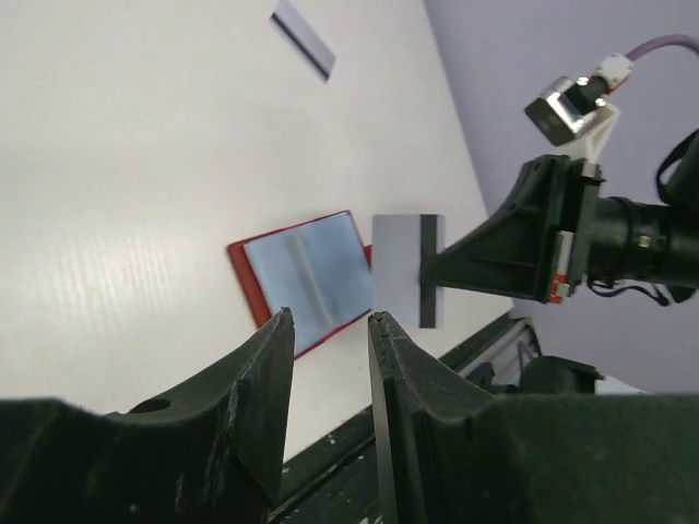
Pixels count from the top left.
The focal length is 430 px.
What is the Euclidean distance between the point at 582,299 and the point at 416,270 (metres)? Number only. 0.518
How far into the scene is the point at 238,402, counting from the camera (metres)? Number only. 0.076
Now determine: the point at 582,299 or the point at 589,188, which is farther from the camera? point at 582,299
